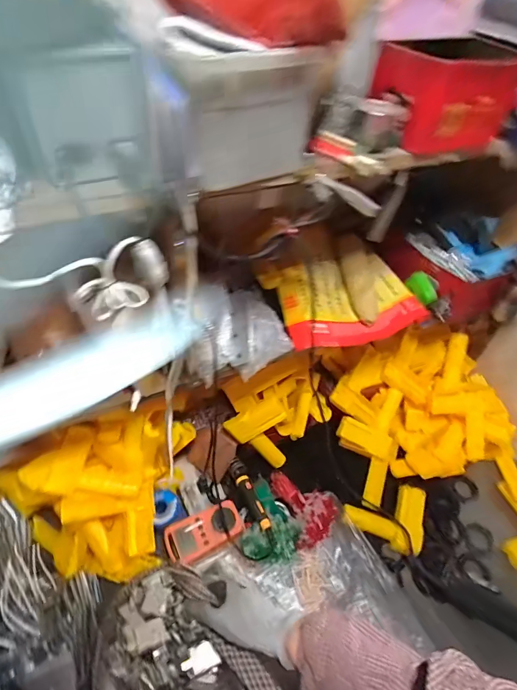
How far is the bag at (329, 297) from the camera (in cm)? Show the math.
Edges: (285, 326), (426, 308)
Actual size ≈ 24.6 cm
Apparent size = √((426 − 285)² + (326 − 308)²) = 142 px
Focal length ≈ 380 px
Depth = focal length × actual size / apparent size = 380 × 24.6 / 142 = 65.8 cm
